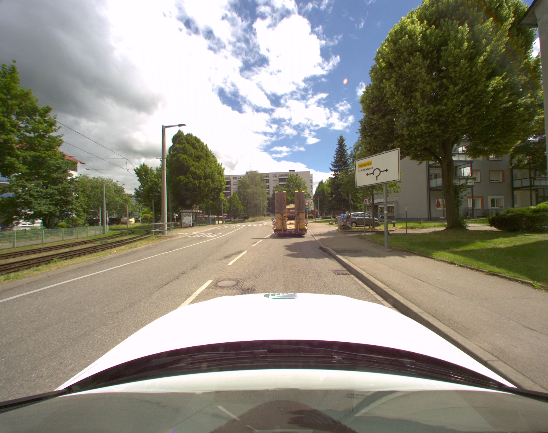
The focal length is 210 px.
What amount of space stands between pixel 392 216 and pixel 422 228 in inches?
483

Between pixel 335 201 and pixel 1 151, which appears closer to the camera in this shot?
pixel 1 151

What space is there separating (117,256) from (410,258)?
10852 mm

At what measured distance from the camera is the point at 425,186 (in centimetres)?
2411

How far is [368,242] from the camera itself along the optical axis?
10.4 m

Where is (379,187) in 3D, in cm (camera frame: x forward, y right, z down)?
(1923, 953, -258)

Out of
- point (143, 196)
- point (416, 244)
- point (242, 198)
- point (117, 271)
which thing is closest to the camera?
point (117, 271)

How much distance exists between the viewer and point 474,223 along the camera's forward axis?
62.9 ft

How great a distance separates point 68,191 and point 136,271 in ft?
84.9

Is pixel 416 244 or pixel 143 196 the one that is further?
pixel 143 196

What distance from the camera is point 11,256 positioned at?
32.6ft

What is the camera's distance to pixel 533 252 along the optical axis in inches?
233

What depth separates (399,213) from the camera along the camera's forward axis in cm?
2828

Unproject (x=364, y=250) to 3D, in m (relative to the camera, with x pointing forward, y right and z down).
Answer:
(8.26, 3.49, 1.39)

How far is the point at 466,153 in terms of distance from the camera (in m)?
14.5

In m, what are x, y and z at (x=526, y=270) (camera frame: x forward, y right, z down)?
(4.45, 5.39, 1.19)

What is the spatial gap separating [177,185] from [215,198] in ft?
27.5

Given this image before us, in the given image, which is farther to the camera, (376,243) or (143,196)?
(143,196)

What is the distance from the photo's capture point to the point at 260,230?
23.8m

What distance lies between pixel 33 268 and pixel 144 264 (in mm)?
3671

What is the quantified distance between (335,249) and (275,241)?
505 cm

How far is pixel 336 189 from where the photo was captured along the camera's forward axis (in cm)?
3771

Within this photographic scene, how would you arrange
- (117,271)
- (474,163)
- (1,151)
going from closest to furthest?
(117,271), (1,151), (474,163)
